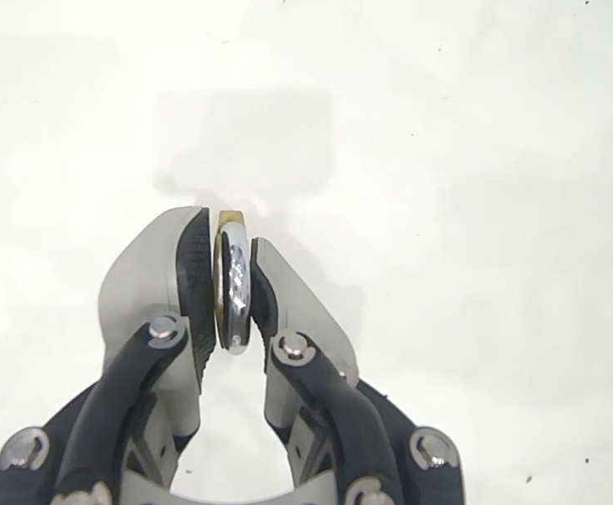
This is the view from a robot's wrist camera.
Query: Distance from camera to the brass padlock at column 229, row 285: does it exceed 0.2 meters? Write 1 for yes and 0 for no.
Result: 0
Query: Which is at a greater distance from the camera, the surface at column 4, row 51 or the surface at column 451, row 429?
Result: the surface at column 451, row 429
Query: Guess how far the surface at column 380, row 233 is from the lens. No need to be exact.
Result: 0.18 meters
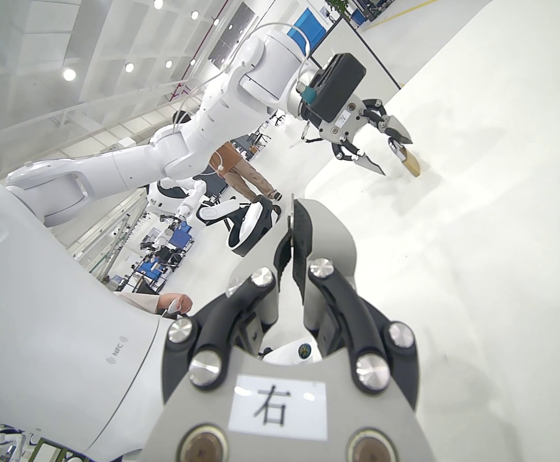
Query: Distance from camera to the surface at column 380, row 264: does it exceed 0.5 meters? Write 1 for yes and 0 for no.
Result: 0
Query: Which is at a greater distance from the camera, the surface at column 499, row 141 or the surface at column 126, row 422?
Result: the surface at column 126, row 422
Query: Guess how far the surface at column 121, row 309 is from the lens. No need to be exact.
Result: 0.37 meters
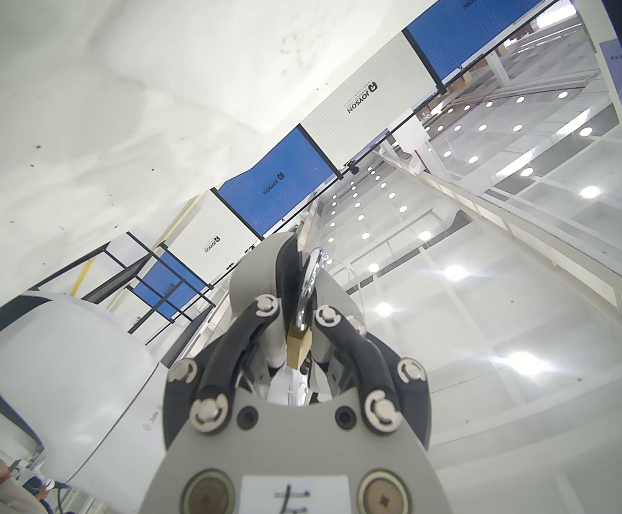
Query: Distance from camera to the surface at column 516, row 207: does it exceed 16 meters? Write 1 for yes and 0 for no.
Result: 0
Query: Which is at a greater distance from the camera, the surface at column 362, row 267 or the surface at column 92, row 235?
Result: the surface at column 362, row 267
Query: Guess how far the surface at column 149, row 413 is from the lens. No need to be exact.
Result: 0.35 meters
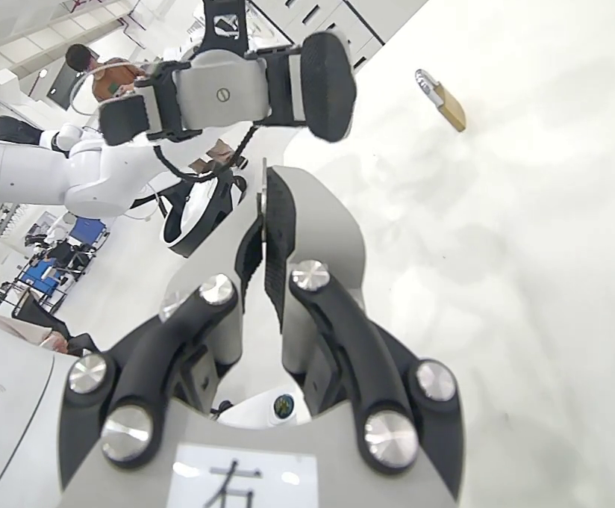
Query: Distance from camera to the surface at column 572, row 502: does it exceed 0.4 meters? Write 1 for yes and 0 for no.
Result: 0
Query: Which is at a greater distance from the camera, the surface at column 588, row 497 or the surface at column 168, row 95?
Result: the surface at column 168, row 95
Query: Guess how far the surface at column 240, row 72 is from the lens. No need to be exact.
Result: 0.21 meters
